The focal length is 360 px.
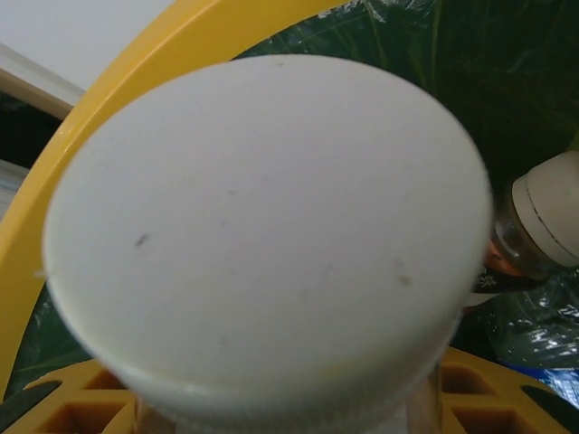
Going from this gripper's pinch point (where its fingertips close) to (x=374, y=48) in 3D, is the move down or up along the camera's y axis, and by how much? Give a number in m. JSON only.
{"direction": "up", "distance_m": 0.081}

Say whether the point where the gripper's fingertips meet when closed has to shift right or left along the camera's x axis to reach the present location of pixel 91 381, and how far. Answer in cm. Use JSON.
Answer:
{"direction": "left", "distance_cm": 3.7}

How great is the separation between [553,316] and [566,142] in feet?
0.22

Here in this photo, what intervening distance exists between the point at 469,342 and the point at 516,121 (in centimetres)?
10.4

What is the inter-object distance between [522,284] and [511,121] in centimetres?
5.2

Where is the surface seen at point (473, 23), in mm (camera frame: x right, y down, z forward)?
(44, -46, 84)

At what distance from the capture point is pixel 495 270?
0.11 metres

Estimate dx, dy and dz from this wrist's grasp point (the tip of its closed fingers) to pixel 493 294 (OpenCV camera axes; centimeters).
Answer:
(7.1, -0.6, 2.9)

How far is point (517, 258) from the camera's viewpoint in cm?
10.8

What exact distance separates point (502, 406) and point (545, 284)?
7.9cm

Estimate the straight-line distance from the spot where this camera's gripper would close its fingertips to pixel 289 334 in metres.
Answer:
0.05

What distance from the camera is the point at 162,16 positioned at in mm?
105

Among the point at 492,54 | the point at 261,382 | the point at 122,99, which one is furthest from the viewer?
the point at 122,99

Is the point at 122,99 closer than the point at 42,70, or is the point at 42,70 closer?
the point at 122,99

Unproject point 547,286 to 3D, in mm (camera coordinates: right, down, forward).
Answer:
(94, 26, 127)

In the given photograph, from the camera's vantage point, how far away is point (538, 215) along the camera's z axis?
0.331 ft

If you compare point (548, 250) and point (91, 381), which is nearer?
point (91, 381)

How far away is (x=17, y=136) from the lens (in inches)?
28.24

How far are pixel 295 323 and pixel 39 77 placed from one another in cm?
62.2

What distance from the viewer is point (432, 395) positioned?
0.06m

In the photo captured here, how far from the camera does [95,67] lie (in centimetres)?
47.5

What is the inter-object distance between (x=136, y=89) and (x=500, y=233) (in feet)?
0.40

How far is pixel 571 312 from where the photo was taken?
126mm

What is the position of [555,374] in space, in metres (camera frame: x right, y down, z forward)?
(0.099, 0.059, 0.130)

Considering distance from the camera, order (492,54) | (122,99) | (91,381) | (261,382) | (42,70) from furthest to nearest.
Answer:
(42,70) > (122,99) > (492,54) > (91,381) > (261,382)

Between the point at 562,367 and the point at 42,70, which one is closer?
the point at 562,367

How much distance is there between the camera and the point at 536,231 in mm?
102
